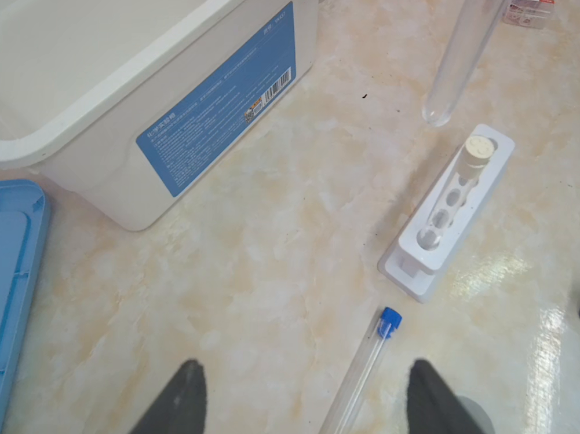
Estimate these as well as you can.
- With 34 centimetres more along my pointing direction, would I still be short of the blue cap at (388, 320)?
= No
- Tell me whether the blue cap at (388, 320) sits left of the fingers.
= No
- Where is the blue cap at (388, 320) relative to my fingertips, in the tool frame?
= 7.2 centimetres to the right, then 15.9 centimetres down, then 16.1 centimetres forward
